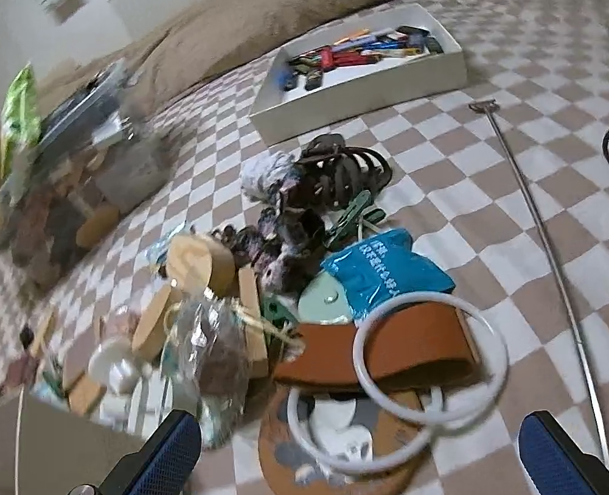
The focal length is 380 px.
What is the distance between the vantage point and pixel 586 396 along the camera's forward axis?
134 mm

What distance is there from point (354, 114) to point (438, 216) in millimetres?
221

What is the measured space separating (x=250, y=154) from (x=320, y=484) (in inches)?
16.05

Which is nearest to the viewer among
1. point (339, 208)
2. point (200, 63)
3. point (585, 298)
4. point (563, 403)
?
point (563, 403)

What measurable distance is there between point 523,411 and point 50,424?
235 millimetres

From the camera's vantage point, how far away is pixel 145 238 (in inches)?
18.30

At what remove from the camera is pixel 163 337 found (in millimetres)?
278

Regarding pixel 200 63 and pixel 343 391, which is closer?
pixel 343 391

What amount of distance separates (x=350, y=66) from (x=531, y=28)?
30.3cm

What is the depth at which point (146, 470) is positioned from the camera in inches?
2.93

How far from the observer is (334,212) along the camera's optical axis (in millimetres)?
315

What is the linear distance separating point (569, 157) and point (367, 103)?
24.0cm

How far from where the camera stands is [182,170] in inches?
22.03

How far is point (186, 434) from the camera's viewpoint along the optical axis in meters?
0.096

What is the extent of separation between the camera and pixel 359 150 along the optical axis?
12.38 inches

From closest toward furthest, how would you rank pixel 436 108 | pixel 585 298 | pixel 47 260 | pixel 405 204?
pixel 585 298 → pixel 405 204 → pixel 436 108 → pixel 47 260

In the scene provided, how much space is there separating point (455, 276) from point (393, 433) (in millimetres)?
107

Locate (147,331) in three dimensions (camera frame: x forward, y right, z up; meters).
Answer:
(0.280, -0.129, -0.063)

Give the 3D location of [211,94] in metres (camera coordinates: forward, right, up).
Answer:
(0.792, -0.219, 0.352)

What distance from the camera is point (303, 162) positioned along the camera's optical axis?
0.312m

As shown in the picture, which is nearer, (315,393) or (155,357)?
(315,393)

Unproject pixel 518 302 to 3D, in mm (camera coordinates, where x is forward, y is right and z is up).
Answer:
(189, 122, -29)

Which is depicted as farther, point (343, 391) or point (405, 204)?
point (405, 204)
